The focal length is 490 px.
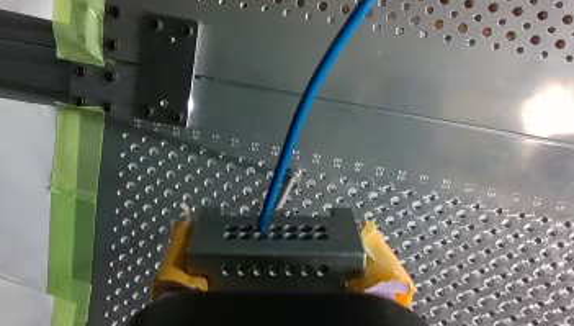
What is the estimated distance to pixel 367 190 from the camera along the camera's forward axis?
46.6 cm

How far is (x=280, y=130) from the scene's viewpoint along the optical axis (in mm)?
465

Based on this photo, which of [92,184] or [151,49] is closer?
[151,49]

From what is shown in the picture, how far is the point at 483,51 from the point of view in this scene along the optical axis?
16.85 inches

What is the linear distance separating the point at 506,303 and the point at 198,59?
0.370 m

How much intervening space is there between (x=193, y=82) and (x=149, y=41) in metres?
0.055

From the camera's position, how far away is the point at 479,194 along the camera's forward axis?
45.4cm

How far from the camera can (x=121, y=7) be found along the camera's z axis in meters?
0.458

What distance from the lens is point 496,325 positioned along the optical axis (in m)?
0.478

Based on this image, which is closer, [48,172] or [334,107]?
[334,107]

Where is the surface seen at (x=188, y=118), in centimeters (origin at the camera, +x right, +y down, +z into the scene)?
(-9.5, -4.3, 47.2)

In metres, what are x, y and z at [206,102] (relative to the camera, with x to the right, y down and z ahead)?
(-0.077, -0.058, 0.468)

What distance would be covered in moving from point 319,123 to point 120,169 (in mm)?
207

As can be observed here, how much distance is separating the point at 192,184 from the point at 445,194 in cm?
24.2

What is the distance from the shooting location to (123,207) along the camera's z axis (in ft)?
1.645

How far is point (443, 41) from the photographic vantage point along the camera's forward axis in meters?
0.430
